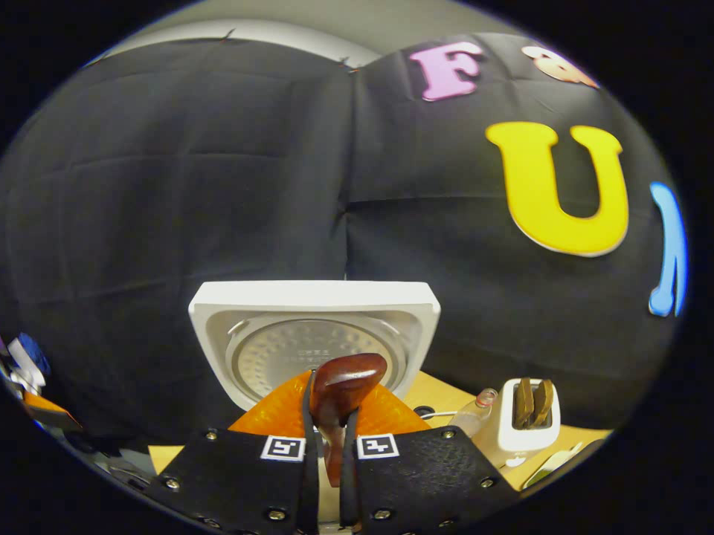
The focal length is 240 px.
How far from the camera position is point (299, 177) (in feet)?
2.259

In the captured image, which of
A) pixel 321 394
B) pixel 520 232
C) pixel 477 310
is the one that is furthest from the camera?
pixel 477 310

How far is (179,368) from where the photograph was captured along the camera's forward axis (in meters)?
0.637

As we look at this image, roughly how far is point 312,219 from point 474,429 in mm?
697

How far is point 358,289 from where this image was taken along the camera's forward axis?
196 millimetres

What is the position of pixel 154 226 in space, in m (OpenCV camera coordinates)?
(-0.638, -0.158, 0.550)

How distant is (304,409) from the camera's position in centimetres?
8.9

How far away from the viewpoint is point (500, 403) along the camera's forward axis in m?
0.293

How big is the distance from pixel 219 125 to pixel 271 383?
911 mm

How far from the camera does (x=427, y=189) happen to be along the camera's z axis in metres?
0.514

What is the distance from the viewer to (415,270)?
554 mm

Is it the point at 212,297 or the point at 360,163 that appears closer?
the point at 212,297

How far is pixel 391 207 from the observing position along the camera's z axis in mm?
578

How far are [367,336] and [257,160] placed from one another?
0.827m

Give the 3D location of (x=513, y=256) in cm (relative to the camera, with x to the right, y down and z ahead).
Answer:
(33.1, -2.7, 42.5)

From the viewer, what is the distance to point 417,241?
54.4 centimetres

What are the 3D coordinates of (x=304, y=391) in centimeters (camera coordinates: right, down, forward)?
(-2.5, 7.2, 10.5)

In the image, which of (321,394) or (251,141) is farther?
(251,141)

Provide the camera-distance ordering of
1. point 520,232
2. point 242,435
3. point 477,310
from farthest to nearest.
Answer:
point 477,310 → point 520,232 → point 242,435

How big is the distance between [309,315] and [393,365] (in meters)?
0.104

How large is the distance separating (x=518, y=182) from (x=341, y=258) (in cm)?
54.9
